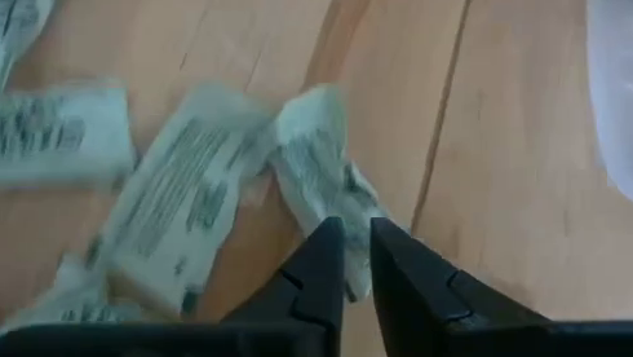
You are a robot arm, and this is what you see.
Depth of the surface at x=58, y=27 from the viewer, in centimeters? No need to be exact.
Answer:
12
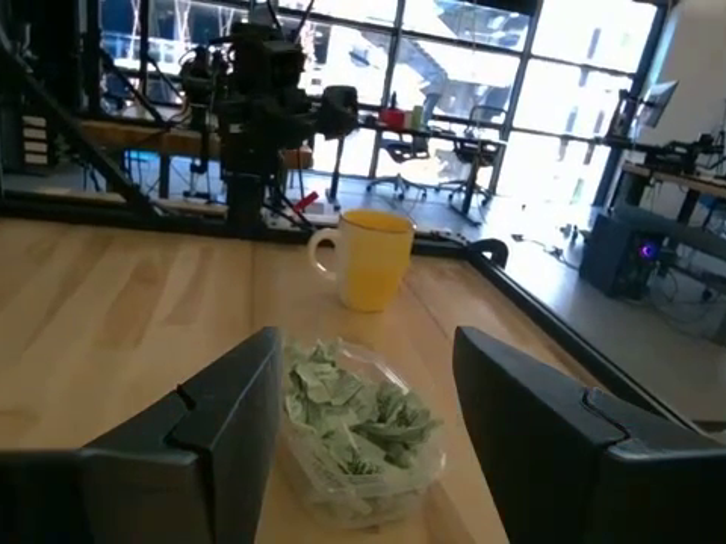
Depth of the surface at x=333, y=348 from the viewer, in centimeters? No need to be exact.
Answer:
36
